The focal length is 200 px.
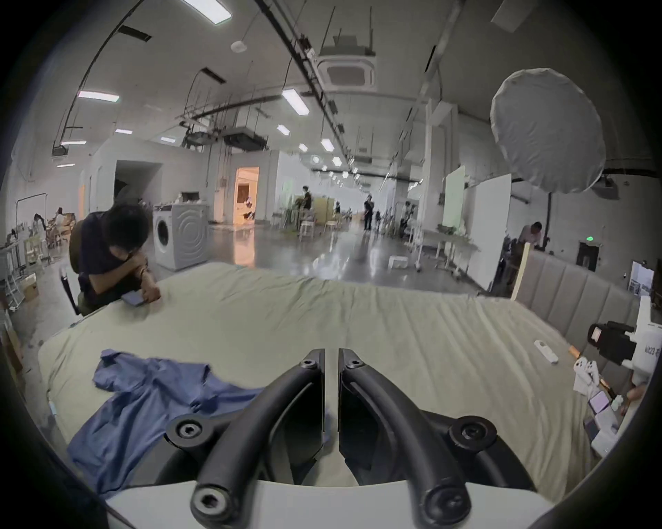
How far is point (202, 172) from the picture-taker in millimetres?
5873

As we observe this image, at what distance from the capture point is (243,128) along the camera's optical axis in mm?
4949

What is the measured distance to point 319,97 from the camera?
3504mm

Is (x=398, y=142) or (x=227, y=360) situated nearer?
(x=227, y=360)

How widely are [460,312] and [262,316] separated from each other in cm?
81.0

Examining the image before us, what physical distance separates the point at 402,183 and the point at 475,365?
24.484ft

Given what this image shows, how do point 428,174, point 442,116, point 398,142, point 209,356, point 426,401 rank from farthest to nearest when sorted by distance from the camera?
point 398,142, point 428,174, point 442,116, point 209,356, point 426,401

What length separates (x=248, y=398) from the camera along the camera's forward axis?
303mm

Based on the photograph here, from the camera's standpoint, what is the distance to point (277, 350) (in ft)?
1.51

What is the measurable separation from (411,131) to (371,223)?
3785mm

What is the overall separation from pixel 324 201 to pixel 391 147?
3.53m

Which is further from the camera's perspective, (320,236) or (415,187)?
(415,187)

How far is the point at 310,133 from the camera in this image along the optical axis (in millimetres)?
6383

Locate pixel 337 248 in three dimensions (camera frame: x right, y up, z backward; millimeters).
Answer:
(142, 375, -4346)

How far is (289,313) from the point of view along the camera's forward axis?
647mm

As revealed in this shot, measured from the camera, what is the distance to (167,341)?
38.5 centimetres

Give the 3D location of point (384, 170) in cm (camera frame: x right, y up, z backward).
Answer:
(206.2, 368.2, -692.1)
